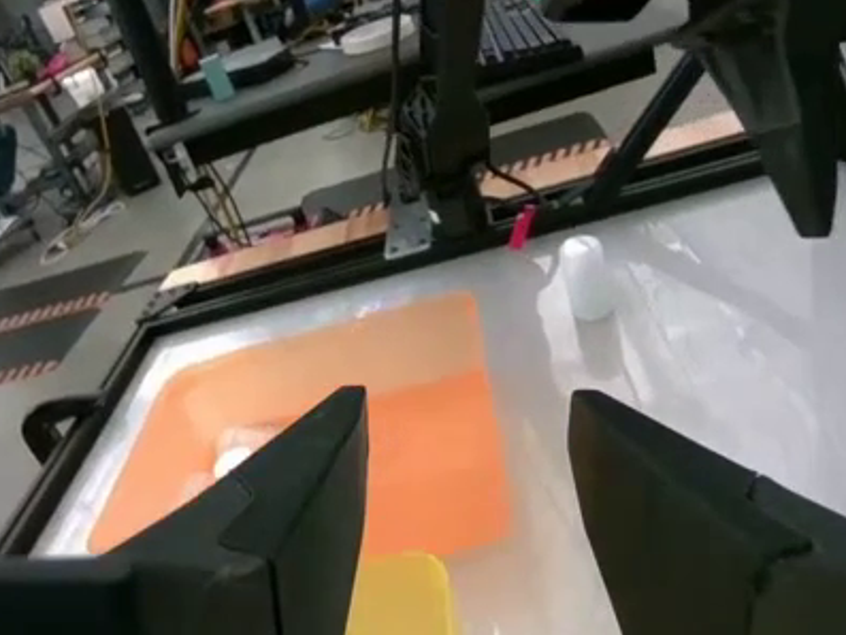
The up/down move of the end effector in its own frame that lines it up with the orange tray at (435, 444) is 20.3 cm down.
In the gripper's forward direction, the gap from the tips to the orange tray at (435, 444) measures 31.7 cm.
